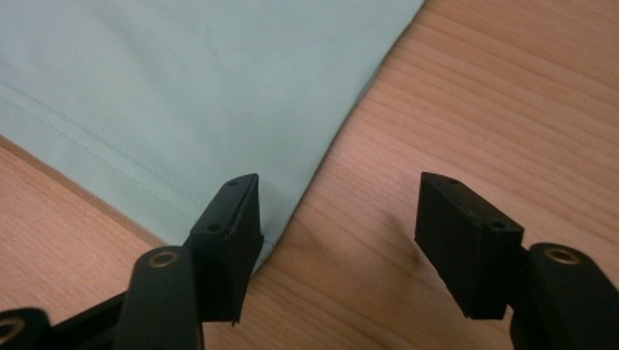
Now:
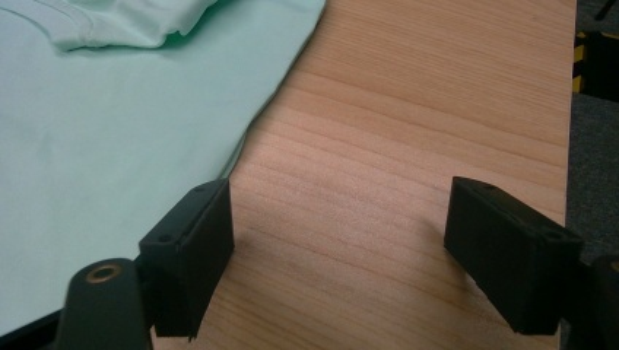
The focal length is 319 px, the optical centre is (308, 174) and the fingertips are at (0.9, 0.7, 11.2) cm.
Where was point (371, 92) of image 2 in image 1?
[498, 41]
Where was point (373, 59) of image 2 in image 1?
[500, 10]
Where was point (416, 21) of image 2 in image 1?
out of view
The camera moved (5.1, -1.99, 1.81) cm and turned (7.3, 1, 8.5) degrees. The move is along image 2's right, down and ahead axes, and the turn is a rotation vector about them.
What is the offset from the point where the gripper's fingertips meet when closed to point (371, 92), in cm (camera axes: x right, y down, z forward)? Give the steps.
Same point in image 1: (498, 41)
Lens distortion: small
Corrected for the turn = (498, 41) rotated by (-7.3, -1, -8.5) degrees = (464, 63)
Parallax in x = 464 − 371 = 93 px
Pixels from centre = 464 − 308 = 156 px
Depth = (focal length × move right − pixels from centre × move ahead) / parallax = (319 × 5.1 − 156 × 1.81) / 93 = (1626.9 − 282.36) / 93 = 1344.54 / 93 = 14.5 cm
Right of the camera = (x − centre x) × depth / focal length = (371 − 308) × 14.5 / 319 = 2.9 cm
Down from the camera = (y − centre y) × depth / focal length = (92 − 174) × 14.5 / 319 = -3.7 cm
From the fingertips = (right, down, depth) − fingertips = (2.9, -3.7, 14.5) − (0.9, 0.7, 11.2) = (2.0, -4.4, 3.3) cm
Would closing now pinch that exact spot? no
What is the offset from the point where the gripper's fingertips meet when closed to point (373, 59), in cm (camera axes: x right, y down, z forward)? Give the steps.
Same point in image 1: (500, 10)
Lens distortion: small
Corrected for the turn = (500, 10) rotated by (-7.3, -1, -8.5) degrees = (460, 36)
Parallax in x = 460 − 373 = 87 px
Pixels from centre = 460 − 308 = 152 px
Depth = (focal length × move right − pixels from centre × move ahead) / parallax = (319 × 5.1 − 152 × 1.81) / 87 = (1626.9 − 275.12) / 87 = 1351.78 / 87 = 15.5 cm
Right of the camera = (x − centre x) × depth / focal length = (373 − 308) × 15.5 / 319 = 3.2 cm
Down from the camera = (y − centre y) × depth / focal length = (59 − 174) × 15.5 / 319 = -5.6 cm
From the fingertips = (right, down, depth) − fingertips = (3.2, -5.6, 15.5) − (0.9, 0.7, 11.2) = (2.3, -6.3, 4.3) cm
Would closing now pinch that exact spot? no
